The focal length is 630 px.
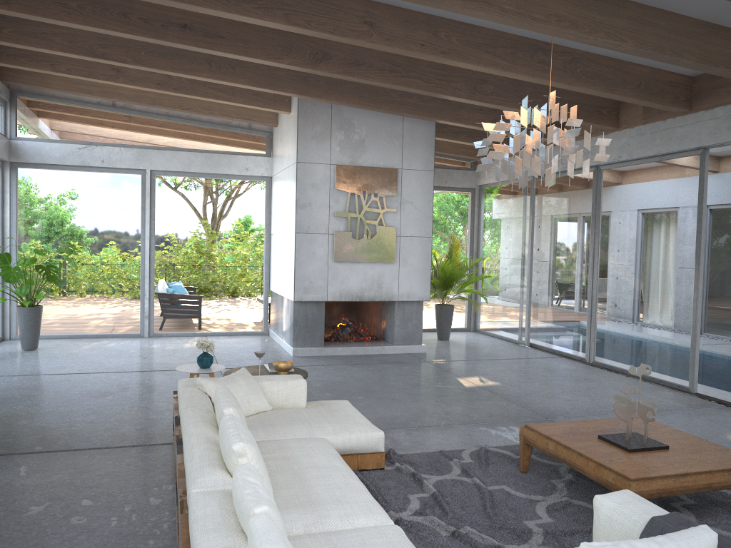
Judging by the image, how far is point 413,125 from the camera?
9.14 metres

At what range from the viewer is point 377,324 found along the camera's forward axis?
10.1 metres

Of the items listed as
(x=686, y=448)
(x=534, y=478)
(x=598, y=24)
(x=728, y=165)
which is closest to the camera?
(x=686, y=448)

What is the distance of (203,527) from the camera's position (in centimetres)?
232

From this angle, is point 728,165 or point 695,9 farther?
point 728,165

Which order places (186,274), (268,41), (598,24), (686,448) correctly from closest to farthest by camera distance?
1. (686,448)
2. (598,24)
3. (268,41)
4. (186,274)

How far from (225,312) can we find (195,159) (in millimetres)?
2553

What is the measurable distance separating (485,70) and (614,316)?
3929mm

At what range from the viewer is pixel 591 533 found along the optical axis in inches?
138

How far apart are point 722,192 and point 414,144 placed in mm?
6415

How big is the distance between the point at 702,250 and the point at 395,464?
4.64 m

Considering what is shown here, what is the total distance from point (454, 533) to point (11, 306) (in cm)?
761

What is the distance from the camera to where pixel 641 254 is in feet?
25.9

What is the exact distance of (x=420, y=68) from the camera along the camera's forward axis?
23.7 ft

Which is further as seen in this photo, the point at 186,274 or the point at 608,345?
the point at 186,274

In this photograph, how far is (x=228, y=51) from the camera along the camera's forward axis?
6.58 metres

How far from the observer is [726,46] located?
220 inches

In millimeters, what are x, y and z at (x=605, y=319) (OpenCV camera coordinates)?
(3233, 612, 8544)

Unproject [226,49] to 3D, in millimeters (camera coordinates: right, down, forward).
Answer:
(-1442, -2332, 6576)

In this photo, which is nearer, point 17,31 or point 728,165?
point 17,31

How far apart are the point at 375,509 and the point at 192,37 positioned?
5251 millimetres

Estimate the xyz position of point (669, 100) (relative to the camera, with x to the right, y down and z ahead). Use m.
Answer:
(3.30, -1.88, 6.87)

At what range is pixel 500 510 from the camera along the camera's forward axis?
12.4 feet
